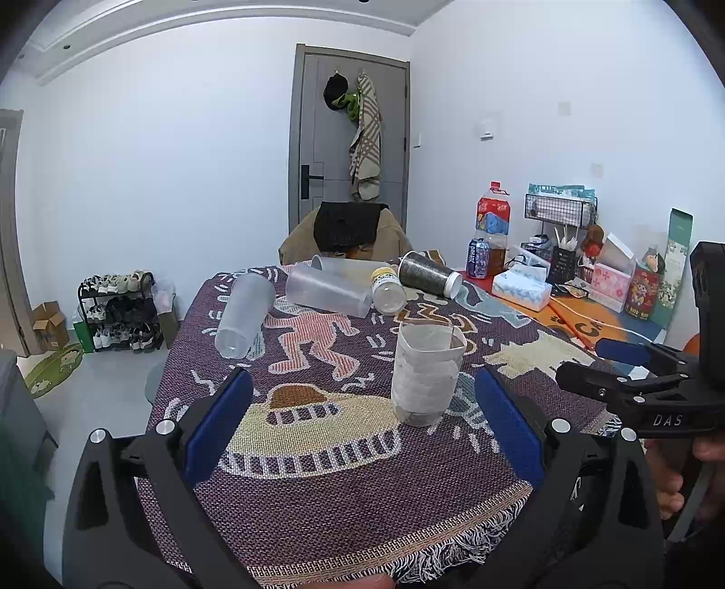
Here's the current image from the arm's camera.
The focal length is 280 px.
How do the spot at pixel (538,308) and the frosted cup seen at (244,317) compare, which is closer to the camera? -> It looks like the frosted cup seen at (244,317) is nearer.
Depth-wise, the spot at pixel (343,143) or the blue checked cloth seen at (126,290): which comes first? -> I can't see the blue checked cloth here.
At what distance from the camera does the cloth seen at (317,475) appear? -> 8.2 inches.
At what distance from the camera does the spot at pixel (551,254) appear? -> Somewhere near 32.0 inches.
